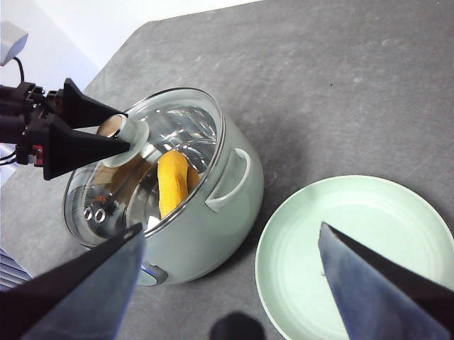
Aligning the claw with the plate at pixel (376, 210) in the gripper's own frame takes 6 in to the right and 4 in down.
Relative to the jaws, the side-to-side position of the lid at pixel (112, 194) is 7 in to the left.
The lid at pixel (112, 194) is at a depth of 19 in.
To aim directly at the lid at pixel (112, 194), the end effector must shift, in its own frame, down.
